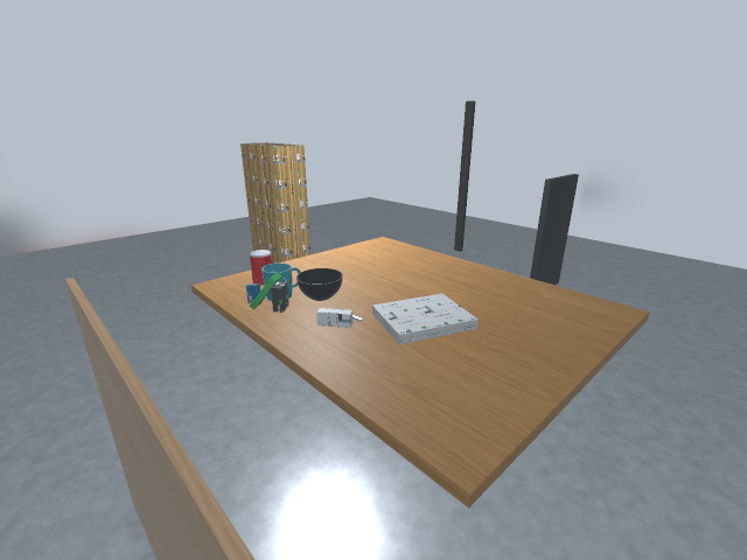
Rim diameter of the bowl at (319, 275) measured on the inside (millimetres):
143 mm
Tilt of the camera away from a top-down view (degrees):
68°
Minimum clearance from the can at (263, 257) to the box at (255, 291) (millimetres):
118 mm
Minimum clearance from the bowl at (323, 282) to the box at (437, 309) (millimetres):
142 mm
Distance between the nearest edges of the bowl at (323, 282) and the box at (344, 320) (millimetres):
102 mm
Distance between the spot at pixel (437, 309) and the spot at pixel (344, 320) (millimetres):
267 mm
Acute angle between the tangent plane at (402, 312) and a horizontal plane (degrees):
0°
